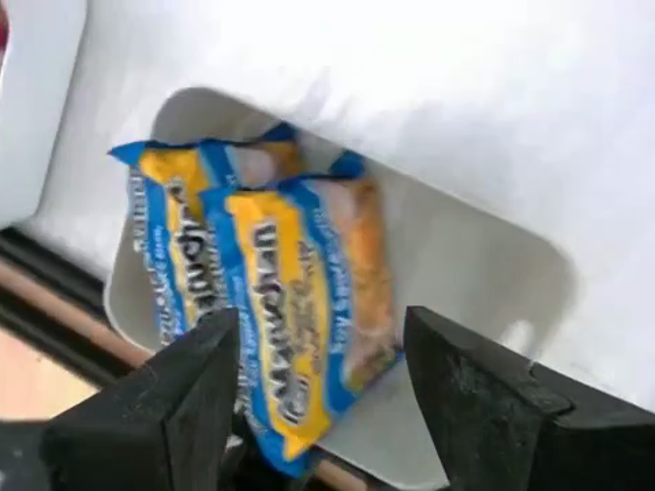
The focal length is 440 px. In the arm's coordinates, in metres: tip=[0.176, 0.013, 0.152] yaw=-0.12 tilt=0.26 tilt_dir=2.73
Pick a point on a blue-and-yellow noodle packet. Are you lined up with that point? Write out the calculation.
Blue-and-yellow noodle packet: at (296, 229)
Spot straight below the gripper: (372, 215)
Offset right in the image ≈ -0.030 m
Offset up in the image ≈ 0.002 m
Image right, in the arm's axes = (cos(yaw), sin(yaw)) = (cos(-0.12), sin(-0.12)) = (0.993, -0.120)
Image up, in the arm's axes = (-sin(yaw), cos(yaw)) = (0.120, 0.993)
Move = offset right · image right + offset up · image up = -0.030 · (0.993, -0.120) + 0.002 · (0.120, 0.993) = (-0.030, 0.006) m
Goal = tip + move = (0.176, 0.013) + (-0.030, 0.006) = (0.146, 0.019) m
Distance to move = √((-0.030)² + 0.006²) = 0.031 m
Lined up (within 0.02 m)? 0.031 ≥ 0.02, so no
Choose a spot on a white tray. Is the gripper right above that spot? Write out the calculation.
White tray: at (45, 21)
Spot straight below the gripper: (372, 215)
Offset right in the image ≈ -0.185 m
Offset up in the image ≈ 0.106 m
Image right, in the arm's axes = (cos(yaw), sin(yaw)) = (cos(-0.12), sin(-0.12)) = (0.993, -0.120)
Image up, in the arm's axes = (-sin(yaw), cos(yaw)) = (0.120, 0.993)
Move = offset right · image right + offset up · image up = -0.185 · (0.993, -0.120) + 0.106 · (0.120, 0.993) = (-0.171, 0.127) m
Goal = tip + move = (0.176, 0.013) + (-0.171, 0.127) = (0.005, 0.140) m
Distance to move = √((-0.171)² + 0.127²) = 0.213 m
Lined up (within 0.02 m)? 0.213 ≥ 0.02, so no
